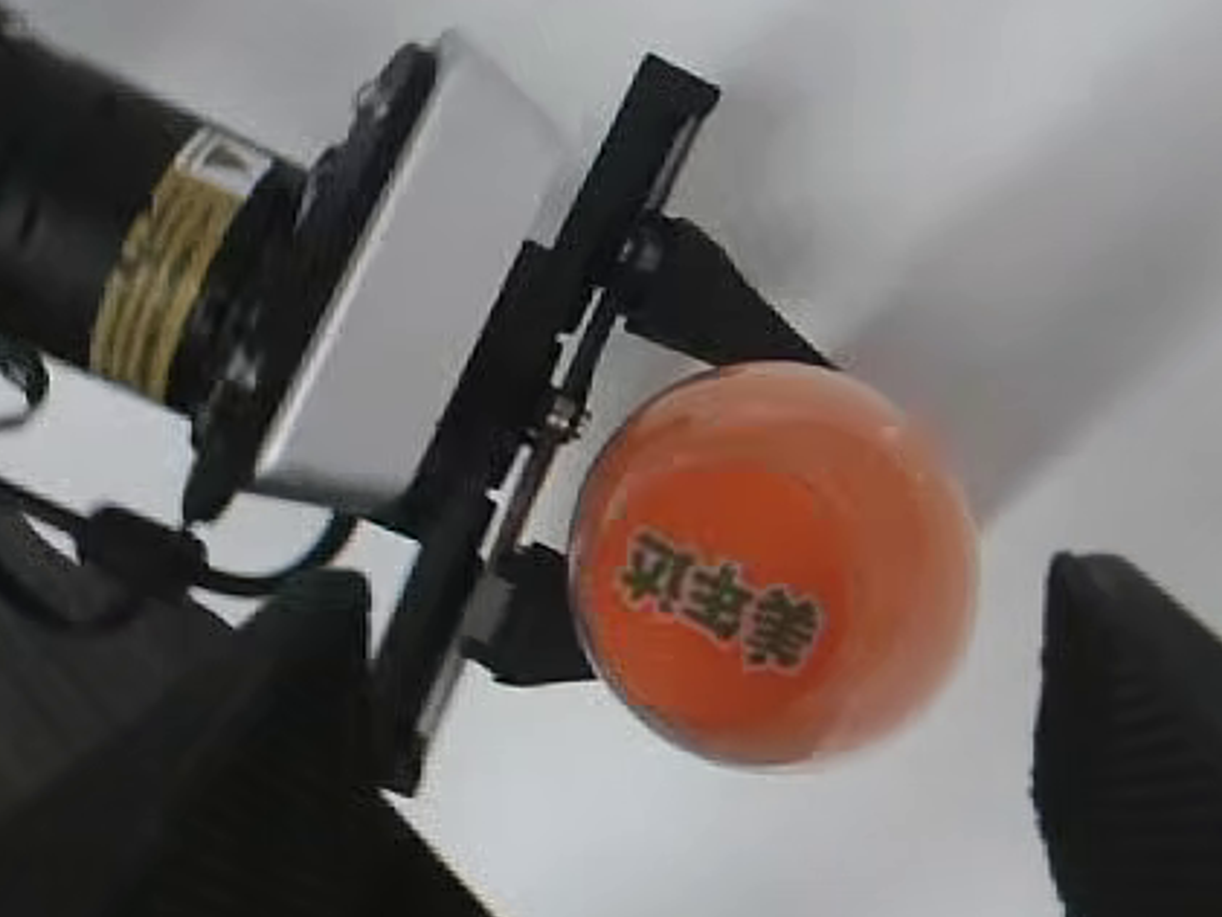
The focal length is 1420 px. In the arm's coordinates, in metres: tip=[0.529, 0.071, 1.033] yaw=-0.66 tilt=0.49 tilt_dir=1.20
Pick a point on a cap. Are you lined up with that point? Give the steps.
Cap: at (776, 567)
Going straight down, the gripper lands at: (750, 625)
Error right in the picture ~ 0.003 m
Error up in the picture ~ 0.006 m
Picture right, in the arm's axes = (cos(yaw), sin(yaw)) = (cos(-0.66), sin(-0.66)) = (0.790, -0.613)
Picture up, in the arm's axes = (-sin(yaw), cos(yaw)) = (0.613, 0.790)
Move = error right * picture right + error up * picture up = 0.003 * (0.790, -0.613) + 0.006 * (0.613, 0.790) = (0.006, 0.003) m
Goal = tip + move = (0.529, 0.071) + (0.006, 0.003) = (0.535, 0.074) m
Length of the move = sqrt(0.006**2 + 0.003**2) = 0.007 m
Lined up (within 0.02 m)? 0.007 < 0.02, so yes
